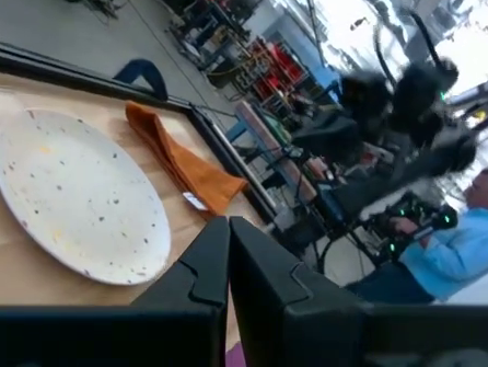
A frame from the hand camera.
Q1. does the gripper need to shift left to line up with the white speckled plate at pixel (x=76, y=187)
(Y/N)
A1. Y

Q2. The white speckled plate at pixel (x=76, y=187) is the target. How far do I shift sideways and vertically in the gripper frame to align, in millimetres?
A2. 130 millimetres to the left, 72 millimetres down.

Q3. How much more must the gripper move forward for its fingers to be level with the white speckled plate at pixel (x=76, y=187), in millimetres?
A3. 212 millimetres.

